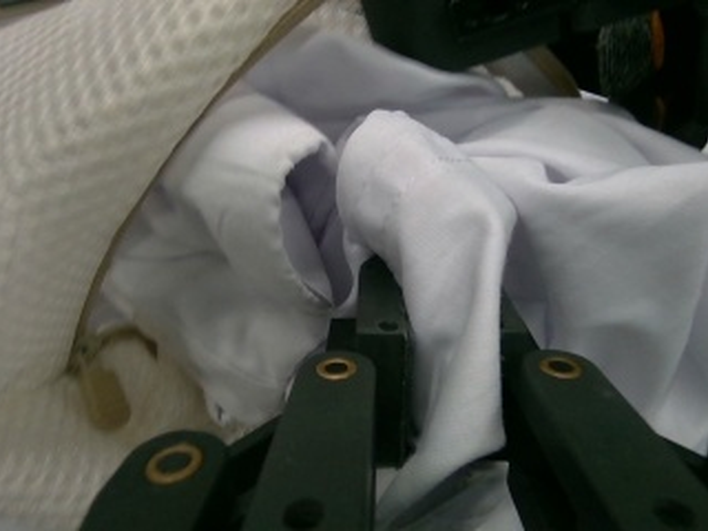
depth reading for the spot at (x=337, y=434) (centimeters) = 6
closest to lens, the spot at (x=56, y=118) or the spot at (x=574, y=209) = spot at (x=574, y=209)
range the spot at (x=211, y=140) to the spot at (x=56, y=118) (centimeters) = 4
